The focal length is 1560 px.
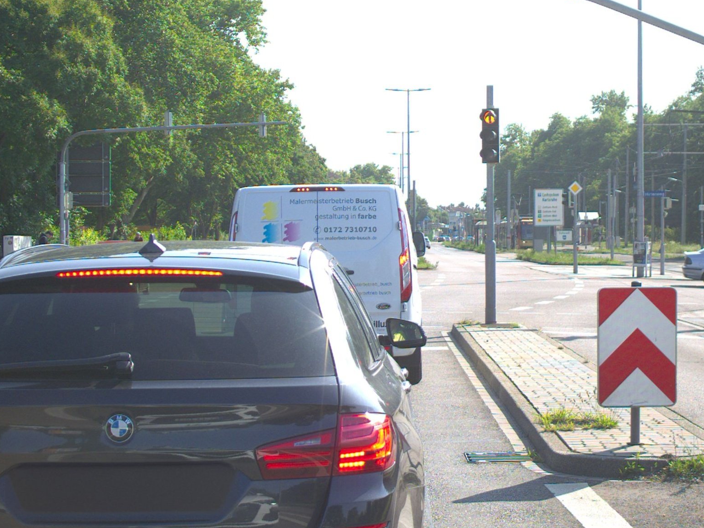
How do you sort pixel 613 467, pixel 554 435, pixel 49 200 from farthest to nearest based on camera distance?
1. pixel 49 200
2. pixel 554 435
3. pixel 613 467

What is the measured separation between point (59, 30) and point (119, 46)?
2.44 m

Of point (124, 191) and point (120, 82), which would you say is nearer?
point (120, 82)

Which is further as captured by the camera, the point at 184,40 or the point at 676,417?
the point at 184,40

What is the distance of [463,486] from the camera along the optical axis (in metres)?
9.34

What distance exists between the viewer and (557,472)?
9915 millimetres

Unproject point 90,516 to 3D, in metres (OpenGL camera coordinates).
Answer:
(-0.78, -0.75, -4.65)

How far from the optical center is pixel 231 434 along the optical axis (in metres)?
4.53

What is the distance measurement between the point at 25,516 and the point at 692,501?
5537 millimetres

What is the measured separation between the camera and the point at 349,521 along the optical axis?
14.9 ft

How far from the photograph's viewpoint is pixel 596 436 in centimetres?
1049

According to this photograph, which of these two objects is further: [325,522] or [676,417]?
[676,417]

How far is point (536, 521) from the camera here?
26.9 ft

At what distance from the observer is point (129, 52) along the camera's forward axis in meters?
60.6

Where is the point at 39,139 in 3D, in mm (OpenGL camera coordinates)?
(-11094, 4399, -55415)

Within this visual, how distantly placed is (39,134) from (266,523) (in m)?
52.1

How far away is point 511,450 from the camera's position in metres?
10.8

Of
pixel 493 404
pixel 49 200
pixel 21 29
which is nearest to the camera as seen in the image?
pixel 493 404

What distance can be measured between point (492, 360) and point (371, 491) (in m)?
12.5

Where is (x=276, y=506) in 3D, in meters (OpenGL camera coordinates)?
(-0.22, -0.70, -4.54)

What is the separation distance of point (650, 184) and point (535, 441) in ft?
149

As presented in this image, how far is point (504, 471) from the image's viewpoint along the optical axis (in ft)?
32.6

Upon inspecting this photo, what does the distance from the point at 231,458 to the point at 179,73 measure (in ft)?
206
